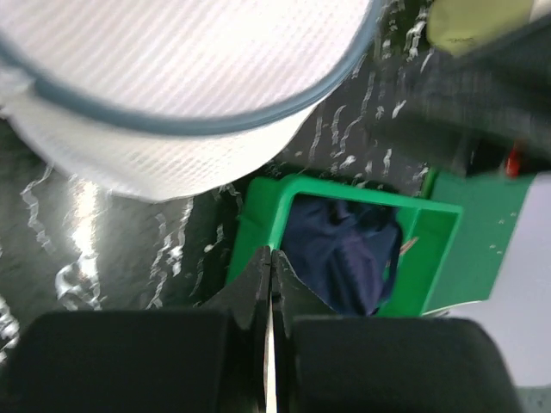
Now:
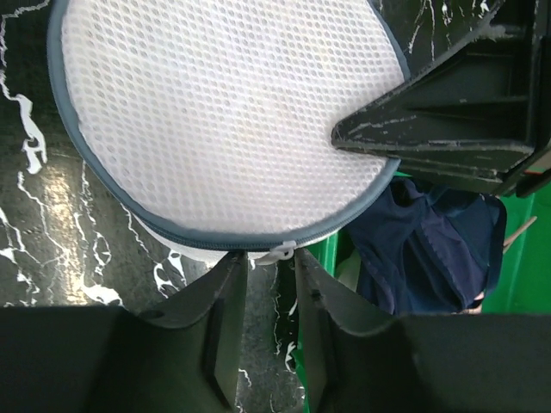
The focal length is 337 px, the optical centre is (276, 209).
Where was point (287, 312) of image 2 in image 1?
hidden
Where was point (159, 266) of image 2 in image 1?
[67, 266]
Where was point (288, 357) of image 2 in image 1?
hidden
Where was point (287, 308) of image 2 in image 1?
hidden
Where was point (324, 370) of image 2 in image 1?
on the gripper
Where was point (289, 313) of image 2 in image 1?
hidden
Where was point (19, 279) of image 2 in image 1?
out of view
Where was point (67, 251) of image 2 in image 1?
out of view
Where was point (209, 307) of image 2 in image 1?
on the gripper
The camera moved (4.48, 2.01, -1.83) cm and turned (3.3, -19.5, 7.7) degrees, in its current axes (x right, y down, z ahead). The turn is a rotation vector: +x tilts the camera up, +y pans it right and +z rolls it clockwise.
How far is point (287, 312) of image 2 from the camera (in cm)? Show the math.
In image 1: hidden, so can't triangulate
Depth ≈ 34.1 cm
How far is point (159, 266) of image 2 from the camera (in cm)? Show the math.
In image 1: (67, 266)
Lens distortion: small
With the camera's turn undone = (67, 266) rotated by (-3.3, 19.5, -7.7) degrees = (210, 295)
Shift in x = 210 − 159 = 51 px
Pixels from centre = 210 − 276 = -66 px
Depth = (focal length × move right − pixels from centre × move ahead) / shift = (337 × 4.48 − (-66) × (-1.83)) / 51 = (1509.76 − 120.78) / 51 = 1388.98 / 51 = 27.2 cm
